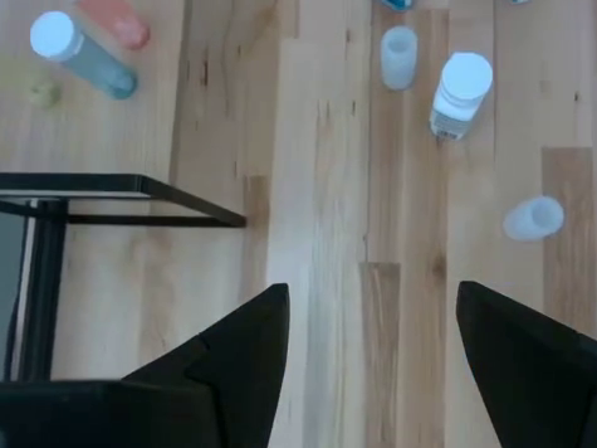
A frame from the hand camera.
[request] Would moving the pale blue bottle @ column 62, row 43 a bit to the left, as the camera sees it, bring it sideways closer to the small white-capped bottle @ column 466, row 74?
[reply] no
[request] Cropping away the half of the image with the pale blue bottle @ column 62, row 43, which half would be kept, left or right?
[reply] right
[request] To move the view from the orange-bodied bottle @ column 123, row 30 over to the small white-capped bottle @ column 466, row 74, should the camera pan left or right?
[reply] right
[request] After giving the photo a quarter turn to the right, is the gripper above or below the orange-bodied bottle @ column 123, row 30?
[reply] below
